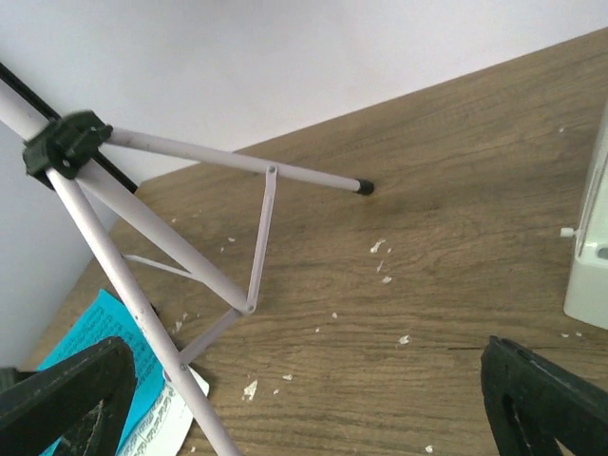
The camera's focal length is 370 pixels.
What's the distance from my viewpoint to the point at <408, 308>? It's about 340 mm away.
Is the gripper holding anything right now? No, it looks empty
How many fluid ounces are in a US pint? 16 fluid ounces
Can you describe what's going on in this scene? A light-coloured tripod stand rests on a brown wood-look floor beside a pale wall, with small white scraps scattered around. Teal and white papers lie near its legs at the lower left, and part of a white object shows at the right edge. Two black gripper fingers reach in from the bottom corners.
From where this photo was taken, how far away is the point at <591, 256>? I'd estimate 228 mm.
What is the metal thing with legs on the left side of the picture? A tripod-style stand
